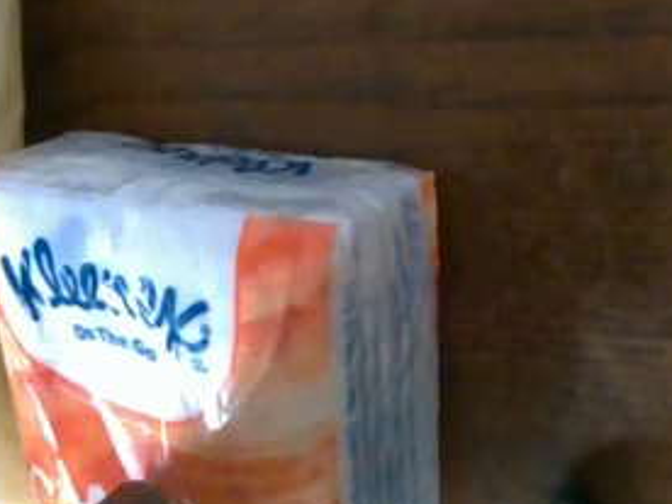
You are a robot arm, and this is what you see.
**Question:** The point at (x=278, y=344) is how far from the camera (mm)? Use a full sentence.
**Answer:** Relative to the camera, the point at (x=278, y=344) sits at a depth of 73 millimeters.

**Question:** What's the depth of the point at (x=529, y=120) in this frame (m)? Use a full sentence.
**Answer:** Seen from the camera, the point at (x=529, y=120) lies at a depth of 0.082 meters.

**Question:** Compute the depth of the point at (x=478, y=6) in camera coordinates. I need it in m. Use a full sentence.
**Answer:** Seen from the camera, the point at (x=478, y=6) lies at a depth of 0.081 meters.

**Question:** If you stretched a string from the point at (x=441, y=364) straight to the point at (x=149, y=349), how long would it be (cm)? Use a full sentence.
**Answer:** distance from the point at (x=441, y=364) to the point at (x=149, y=349) is roughly 3.7 centimeters

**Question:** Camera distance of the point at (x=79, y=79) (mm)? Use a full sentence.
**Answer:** The camera is separated from the point at (x=79, y=79) by 113 millimeters.

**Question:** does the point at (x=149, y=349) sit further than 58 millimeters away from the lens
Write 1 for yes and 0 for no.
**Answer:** 1

